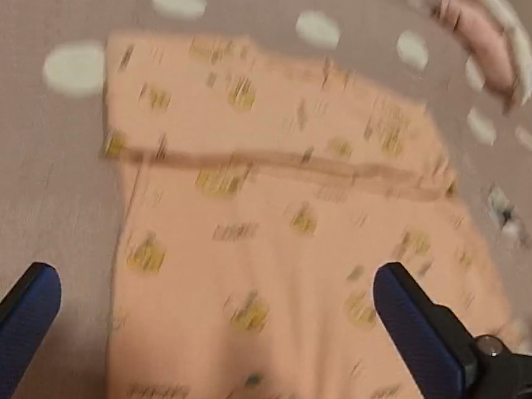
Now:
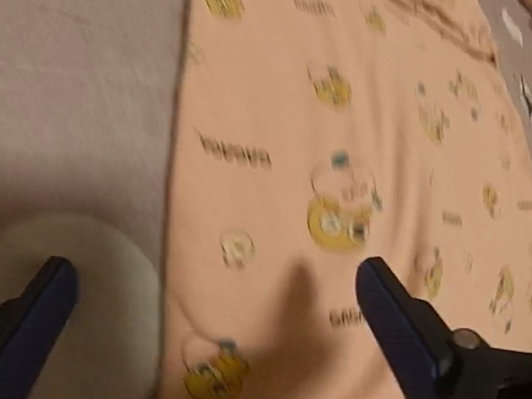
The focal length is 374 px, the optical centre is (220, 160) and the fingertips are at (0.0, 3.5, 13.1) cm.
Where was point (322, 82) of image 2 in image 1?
[238, 313]
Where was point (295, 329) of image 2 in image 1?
out of view
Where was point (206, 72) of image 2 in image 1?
[129, 332]
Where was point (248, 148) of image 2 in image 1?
[166, 386]
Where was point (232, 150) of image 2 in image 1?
[152, 390]
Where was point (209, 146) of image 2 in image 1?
[132, 392]
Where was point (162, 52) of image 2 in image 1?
[94, 319]
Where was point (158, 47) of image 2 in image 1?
[91, 315]
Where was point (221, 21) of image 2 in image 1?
[142, 278]
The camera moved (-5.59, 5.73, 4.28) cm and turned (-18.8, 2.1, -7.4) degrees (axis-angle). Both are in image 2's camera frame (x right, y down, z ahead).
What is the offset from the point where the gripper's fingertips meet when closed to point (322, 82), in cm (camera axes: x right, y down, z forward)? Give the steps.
Same point in image 1: (238, 313)
Lens distortion: small
Corrected for the turn = (238, 313) rotated by (18.8, -2.1, 7.4) degrees = (213, 183)
Parallax in x = 213 − 322 = -109 px
Pixels from centre = 213 − 220 = -7 px
Depth = (focal length × move right − pixels from centre × move ahead) / parallax = (374 × (-5.59) − (-7) × 4.28) / (-109) = (-2090.66 − (-29.96)) / (-109) = -2060.7 / (-109) = 18.9 cm
Right of the camera ≈ 5.3 cm
Down from the camera ≈ -4.1 cm
Offset = (right, down, depth) − fingertips = (5.3, -4.1, 18.9) − (0.0, 3.5, 13.1) = (5.3, -7.6, 5.8) cm
Between the fingers? no
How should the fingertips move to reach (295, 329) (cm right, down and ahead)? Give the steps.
Same point in image 1: out of view, so can't triangulate
Depth by eye ≈ 12.8 cm
Right of the camera ≈ 2.8 cm
Down from the camera ≈ 6.3 cm
Offset = (right, down, depth) − fingertips = (2.8, 6.3, 12.8) − (0.0, 3.5, 13.1) = (2.8, 2.8, -0.3) cm
Between the fingers? no
